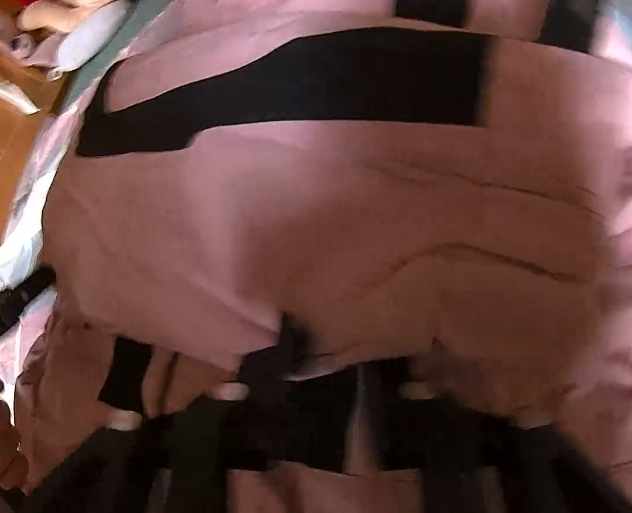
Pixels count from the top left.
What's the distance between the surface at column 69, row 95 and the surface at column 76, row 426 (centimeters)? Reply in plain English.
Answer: The distance of the surface at column 69, row 95 from the surface at column 76, row 426 is about 95.6 cm.
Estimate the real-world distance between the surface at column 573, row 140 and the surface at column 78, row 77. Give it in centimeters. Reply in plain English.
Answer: As the crow flies, the surface at column 573, row 140 to the surface at column 78, row 77 is 116.0 cm.
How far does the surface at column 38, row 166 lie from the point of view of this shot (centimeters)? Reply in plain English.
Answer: Measured from the camera, the surface at column 38, row 166 is 67.7 cm away.
